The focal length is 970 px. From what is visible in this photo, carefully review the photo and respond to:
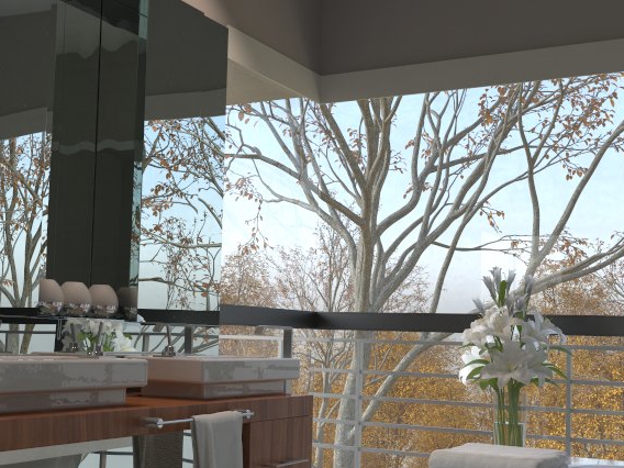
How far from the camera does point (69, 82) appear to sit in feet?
12.3

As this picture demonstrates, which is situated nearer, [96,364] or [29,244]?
[96,364]

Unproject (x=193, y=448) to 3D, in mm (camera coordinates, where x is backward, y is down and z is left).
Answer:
(-3104, 693, 381)

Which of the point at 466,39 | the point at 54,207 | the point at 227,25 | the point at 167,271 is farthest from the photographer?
the point at 466,39

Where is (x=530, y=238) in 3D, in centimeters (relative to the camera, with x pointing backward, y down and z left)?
(-672, 4, -147)

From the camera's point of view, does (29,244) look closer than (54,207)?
Yes

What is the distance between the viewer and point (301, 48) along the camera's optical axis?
5.04m

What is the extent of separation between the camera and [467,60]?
4.86 meters

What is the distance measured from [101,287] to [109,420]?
901 millimetres

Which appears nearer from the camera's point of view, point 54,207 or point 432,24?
point 54,207

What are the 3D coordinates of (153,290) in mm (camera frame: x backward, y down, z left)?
(-3783, 222, 623)

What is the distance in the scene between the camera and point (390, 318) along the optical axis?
4.94 m

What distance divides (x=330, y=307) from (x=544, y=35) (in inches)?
1582

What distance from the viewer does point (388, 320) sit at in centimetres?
494

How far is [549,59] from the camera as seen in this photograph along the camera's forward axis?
15.3 feet

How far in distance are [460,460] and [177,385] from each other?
3.95 ft

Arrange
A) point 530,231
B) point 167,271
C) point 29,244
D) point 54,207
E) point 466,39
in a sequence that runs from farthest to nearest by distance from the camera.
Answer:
point 530,231 > point 466,39 > point 167,271 > point 54,207 > point 29,244

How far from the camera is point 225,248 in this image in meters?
6.47

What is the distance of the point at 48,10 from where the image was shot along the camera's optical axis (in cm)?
330

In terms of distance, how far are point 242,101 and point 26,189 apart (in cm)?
677

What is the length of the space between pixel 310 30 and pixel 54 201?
2.02m

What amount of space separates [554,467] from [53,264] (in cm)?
194

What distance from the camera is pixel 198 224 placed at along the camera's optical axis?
4.12 m
